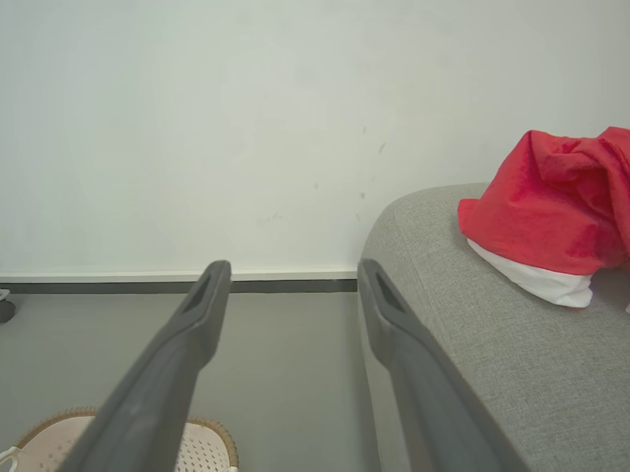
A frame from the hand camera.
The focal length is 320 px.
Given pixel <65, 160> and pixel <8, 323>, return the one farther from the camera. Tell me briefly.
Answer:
I'd go with pixel <8, 323>.
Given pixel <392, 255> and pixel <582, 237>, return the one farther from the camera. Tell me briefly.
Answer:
I'd go with pixel <392, 255>.
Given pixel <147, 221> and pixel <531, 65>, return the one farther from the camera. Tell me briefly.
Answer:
I'd go with pixel <147, 221>.
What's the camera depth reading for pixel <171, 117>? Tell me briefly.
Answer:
57 centimetres from the camera.
